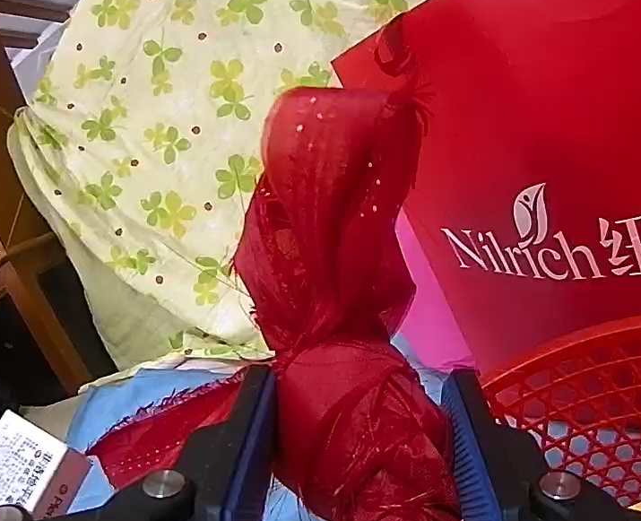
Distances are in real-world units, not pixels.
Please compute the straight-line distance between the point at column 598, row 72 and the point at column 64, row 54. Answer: 4.6ft
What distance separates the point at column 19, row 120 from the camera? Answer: 4.3ft
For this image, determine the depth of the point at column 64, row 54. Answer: 4.2ft
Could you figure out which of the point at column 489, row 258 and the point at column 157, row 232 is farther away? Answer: The point at column 157, row 232
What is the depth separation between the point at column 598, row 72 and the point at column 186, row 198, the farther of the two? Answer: 3.3ft
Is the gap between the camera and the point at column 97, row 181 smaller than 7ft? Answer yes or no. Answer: Yes
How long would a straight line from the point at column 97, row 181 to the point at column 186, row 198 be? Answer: 0.8ft
